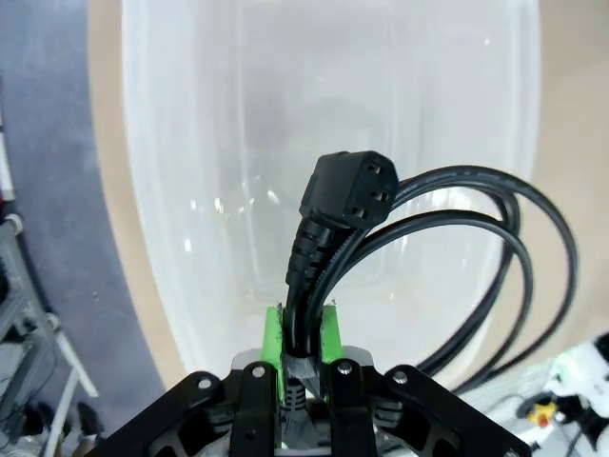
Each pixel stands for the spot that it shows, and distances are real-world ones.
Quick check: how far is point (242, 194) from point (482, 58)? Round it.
roughly 0.20m
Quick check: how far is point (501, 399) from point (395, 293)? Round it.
roughly 0.81m
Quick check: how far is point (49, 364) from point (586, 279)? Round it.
roughly 1.81m
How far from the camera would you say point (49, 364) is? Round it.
roughly 1.15m
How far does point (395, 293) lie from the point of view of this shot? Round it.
roughly 0.33m
